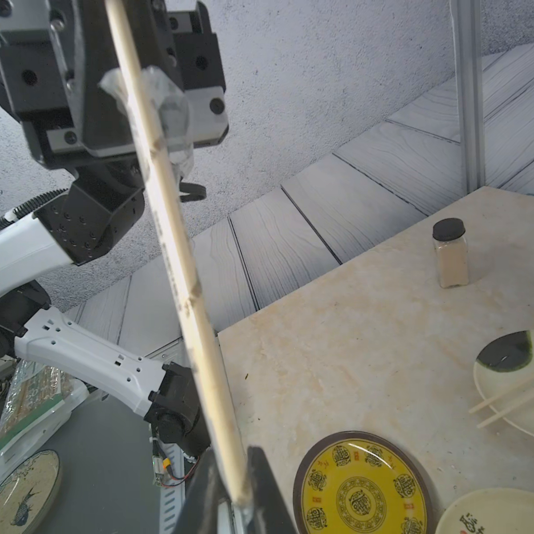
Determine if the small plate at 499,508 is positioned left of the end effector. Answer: No.
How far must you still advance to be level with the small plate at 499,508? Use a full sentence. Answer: Measured along the approach axis, the fingertips are short of the small plate at 499,508 by 4 inches.
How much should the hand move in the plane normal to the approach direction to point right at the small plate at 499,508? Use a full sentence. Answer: The alignment correction needed for the small plate at 499,508 in the gripper frame is 10 inches right and 9 inches down.
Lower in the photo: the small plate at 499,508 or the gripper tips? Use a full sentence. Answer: In the photo, the small plate at 499,508 appears lower than the gripper tips.
